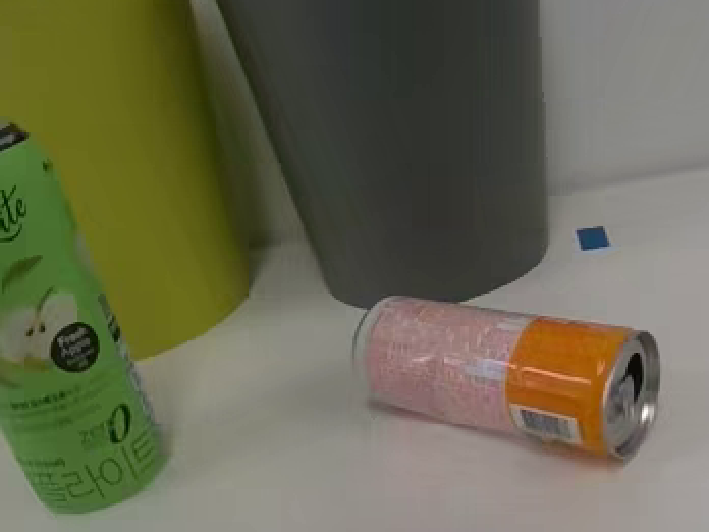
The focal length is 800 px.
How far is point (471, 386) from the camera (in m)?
0.35
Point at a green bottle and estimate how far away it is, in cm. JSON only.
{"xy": [51, 343], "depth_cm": 33.2}
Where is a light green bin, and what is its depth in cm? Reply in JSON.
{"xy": [92, 147], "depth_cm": 43.8}
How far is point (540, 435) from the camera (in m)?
0.34
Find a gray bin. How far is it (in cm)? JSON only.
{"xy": [390, 86], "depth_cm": 42.0}
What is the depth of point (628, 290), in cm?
46.8
